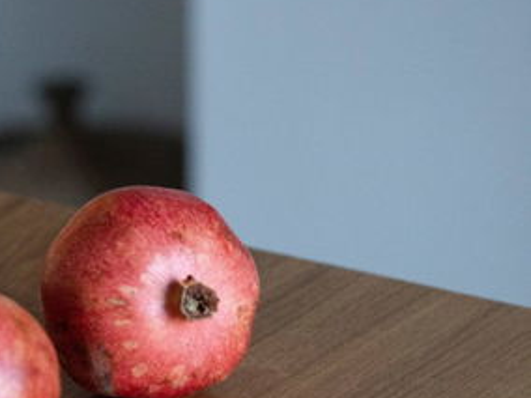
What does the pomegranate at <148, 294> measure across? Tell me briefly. For the pomegranate at <148, 294>, the width is 9.0 centimeters.
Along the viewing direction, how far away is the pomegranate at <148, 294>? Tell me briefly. The pomegranate at <148, 294> has a depth from the camera of 127.8 centimeters.
